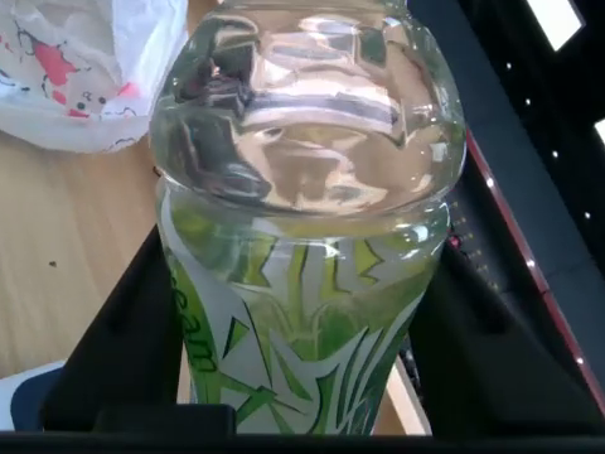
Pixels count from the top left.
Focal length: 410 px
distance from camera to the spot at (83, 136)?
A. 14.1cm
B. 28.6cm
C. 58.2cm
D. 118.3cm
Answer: B
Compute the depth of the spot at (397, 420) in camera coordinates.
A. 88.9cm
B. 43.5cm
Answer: B
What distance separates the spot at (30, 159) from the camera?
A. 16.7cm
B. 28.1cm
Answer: B
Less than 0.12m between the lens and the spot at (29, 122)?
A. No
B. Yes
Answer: A
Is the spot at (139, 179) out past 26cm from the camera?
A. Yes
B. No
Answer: A
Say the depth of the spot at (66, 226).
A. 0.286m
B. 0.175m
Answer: A
